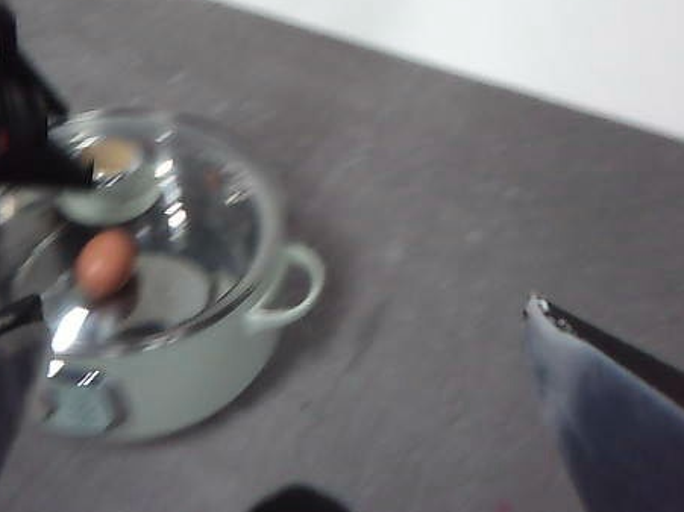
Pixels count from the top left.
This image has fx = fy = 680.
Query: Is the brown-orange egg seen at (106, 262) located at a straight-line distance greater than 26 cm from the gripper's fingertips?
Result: Yes.
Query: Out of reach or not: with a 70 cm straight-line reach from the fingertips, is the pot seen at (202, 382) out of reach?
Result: No.
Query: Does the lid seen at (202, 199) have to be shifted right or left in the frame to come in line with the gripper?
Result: right
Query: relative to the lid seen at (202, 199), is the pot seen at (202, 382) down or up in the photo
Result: down
